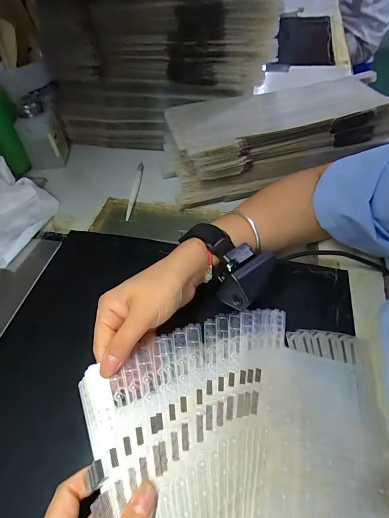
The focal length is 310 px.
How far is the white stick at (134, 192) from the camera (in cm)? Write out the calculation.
Edge pixels: (142, 162), (126, 222)
Physical span ≈ 9.6 cm
Span in the image = √((142 − 126)² + (222 − 162)²) = 62 px
Distance = focal length × physical span / span in the image = 310 × 9.6 / 62 = 48.0 cm
